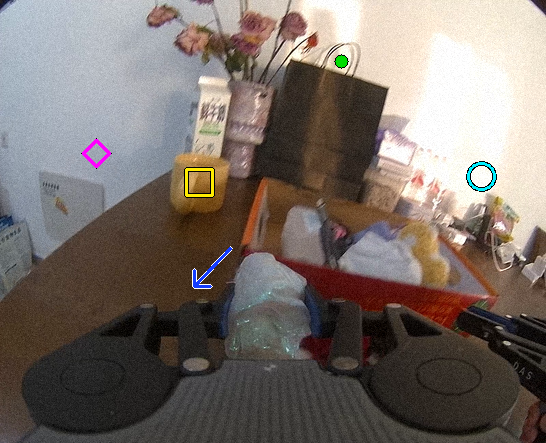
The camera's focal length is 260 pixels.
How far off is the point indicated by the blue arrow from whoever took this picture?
25.3 cm.
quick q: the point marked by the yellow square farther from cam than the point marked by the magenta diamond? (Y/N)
N.
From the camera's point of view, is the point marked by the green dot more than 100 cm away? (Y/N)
N.
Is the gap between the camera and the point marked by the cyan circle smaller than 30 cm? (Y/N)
N.
